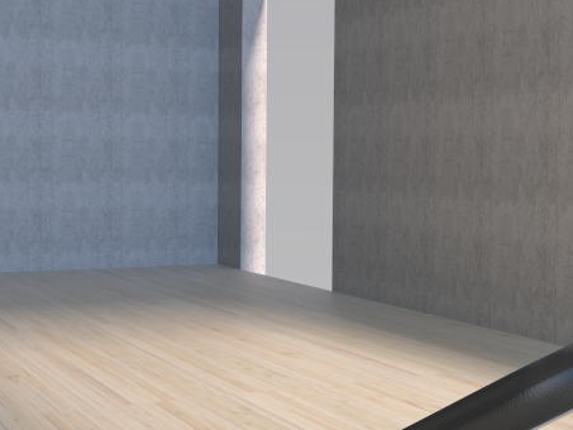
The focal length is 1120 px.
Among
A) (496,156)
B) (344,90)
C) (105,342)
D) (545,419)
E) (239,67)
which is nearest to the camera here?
(545,419)

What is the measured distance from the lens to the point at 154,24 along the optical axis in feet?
27.1

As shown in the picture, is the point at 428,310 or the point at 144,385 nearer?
the point at 144,385

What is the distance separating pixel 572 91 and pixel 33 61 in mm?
4368

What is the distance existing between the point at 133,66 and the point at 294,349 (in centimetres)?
398

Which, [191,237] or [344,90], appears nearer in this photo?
[344,90]

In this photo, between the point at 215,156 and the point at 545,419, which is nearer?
the point at 545,419

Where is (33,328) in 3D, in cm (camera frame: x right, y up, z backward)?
(-118, -53, -537)

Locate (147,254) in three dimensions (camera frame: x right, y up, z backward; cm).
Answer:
(-102, -29, -833)

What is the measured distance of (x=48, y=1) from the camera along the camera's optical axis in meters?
7.94

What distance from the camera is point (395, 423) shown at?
11.3 ft

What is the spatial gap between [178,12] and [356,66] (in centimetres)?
225

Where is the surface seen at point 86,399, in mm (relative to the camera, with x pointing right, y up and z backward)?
(-666, -616, -3816)

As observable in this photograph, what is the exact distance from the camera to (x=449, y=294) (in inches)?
223

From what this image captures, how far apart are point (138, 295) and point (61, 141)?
1.86 meters

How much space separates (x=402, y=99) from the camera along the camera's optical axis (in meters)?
6.06

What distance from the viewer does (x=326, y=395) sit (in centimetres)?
386

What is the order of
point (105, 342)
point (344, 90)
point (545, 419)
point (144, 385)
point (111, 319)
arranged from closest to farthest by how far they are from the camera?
1. point (545, 419)
2. point (144, 385)
3. point (105, 342)
4. point (111, 319)
5. point (344, 90)

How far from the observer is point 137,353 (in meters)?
4.69

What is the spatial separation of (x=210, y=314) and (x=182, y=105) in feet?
9.49

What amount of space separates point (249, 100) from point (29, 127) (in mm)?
1541

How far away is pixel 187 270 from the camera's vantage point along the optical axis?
26.6ft

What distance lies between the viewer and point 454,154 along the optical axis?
5612mm
